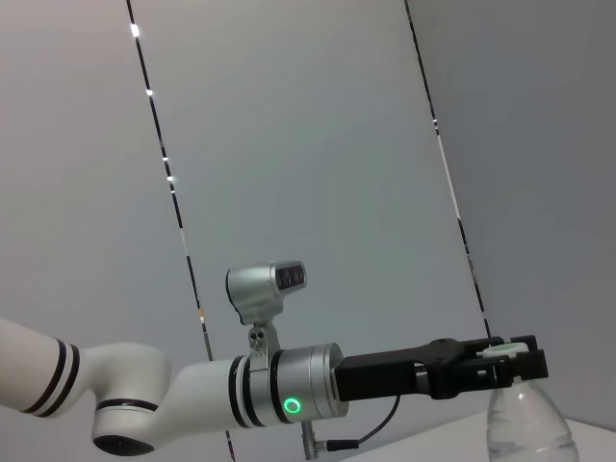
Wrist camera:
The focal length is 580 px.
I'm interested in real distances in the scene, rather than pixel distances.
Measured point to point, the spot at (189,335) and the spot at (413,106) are 47.0cm apart.
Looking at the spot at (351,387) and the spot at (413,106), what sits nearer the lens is the spot at (351,387).
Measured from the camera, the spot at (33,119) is 76.6cm away.
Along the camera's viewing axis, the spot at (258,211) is 82.1cm out.
